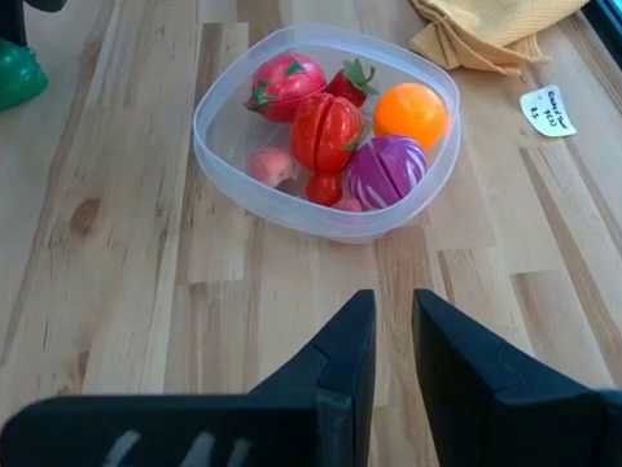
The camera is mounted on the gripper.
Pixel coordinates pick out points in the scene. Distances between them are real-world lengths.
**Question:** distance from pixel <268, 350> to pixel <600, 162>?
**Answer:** 30.7 cm.

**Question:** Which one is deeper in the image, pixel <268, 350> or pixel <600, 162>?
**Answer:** Pixel <600, 162>.

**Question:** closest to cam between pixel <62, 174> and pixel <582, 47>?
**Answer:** Pixel <62, 174>.

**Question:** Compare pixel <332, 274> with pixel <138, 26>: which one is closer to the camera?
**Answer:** Pixel <332, 274>.

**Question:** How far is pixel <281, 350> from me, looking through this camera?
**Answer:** 25.6 cm.

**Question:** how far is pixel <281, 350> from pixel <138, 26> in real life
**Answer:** 35.6 cm.

